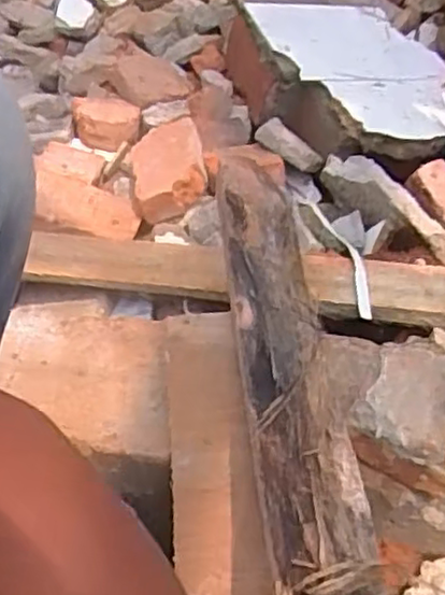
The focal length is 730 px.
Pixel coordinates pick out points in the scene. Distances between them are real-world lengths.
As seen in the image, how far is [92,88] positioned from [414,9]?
54.2 cm

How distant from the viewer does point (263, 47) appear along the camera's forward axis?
92.0 cm

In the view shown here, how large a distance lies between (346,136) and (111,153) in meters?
0.31

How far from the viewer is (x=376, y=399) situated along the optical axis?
52.1 centimetres

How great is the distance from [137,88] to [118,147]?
0.372ft

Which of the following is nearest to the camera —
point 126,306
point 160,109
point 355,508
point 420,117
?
point 355,508

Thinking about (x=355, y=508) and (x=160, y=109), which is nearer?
(x=355, y=508)

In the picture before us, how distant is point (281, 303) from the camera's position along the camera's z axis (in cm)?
55.6

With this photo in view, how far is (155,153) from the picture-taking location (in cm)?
87.3

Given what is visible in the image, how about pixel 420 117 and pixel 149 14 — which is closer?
pixel 420 117

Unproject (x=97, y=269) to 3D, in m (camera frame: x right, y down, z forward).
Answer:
(-0.125, -0.028, 0.729)

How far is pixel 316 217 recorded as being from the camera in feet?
2.71

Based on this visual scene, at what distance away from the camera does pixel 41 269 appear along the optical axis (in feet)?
2.44

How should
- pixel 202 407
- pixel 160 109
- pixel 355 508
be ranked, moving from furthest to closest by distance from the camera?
pixel 160 109 → pixel 202 407 → pixel 355 508

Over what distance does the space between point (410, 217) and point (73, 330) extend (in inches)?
14.88

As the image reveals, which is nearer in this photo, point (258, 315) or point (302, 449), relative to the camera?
point (302, 449)

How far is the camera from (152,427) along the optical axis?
0.59 meters

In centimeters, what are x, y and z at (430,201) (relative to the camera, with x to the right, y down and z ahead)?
(23.1, -10.6, 79.9)

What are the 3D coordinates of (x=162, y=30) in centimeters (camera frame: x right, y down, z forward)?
(-9.0, -40.3, 108.9)

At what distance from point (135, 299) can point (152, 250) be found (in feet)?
0.19

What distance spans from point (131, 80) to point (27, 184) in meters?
0.78

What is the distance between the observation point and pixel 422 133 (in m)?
0.85

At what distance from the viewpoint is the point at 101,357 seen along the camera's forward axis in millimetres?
651
